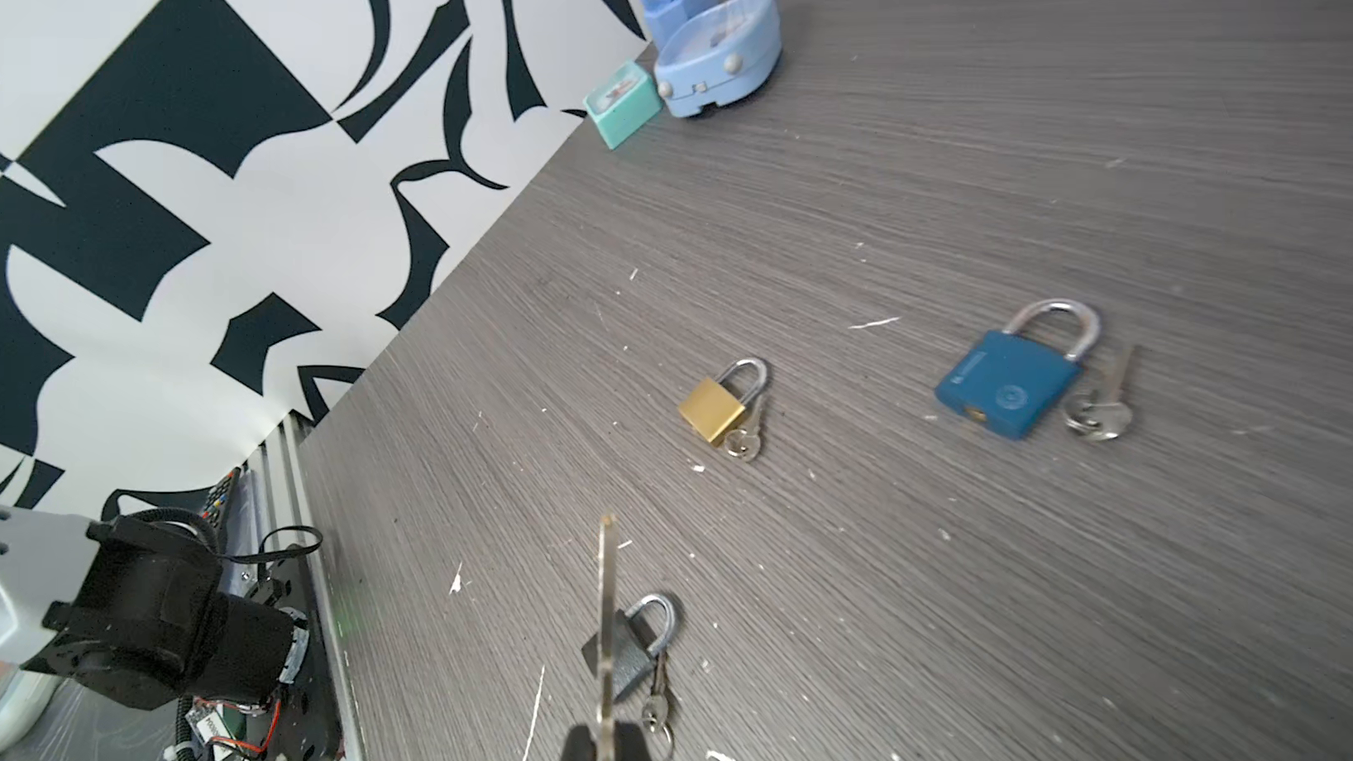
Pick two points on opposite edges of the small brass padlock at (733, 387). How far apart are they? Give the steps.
Real size ≈ 5.6 cm
Opposite edges: (695, 429), (760, 359)
Apparent size = sqrt((760 - 695)^2 + (429 - 359)^2) = 96 px
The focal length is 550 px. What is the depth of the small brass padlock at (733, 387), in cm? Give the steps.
Depth = focal length * real size / apparent size = 550 * 5.6 / 96 = 32.1 cm
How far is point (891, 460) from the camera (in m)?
0.256
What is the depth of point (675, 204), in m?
0.440
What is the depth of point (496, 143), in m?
0.635
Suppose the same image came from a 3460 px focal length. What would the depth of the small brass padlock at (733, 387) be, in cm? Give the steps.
Depth = focal length * real size / apparent size = 3460 * 5.6 / 96 = 201.8 cm
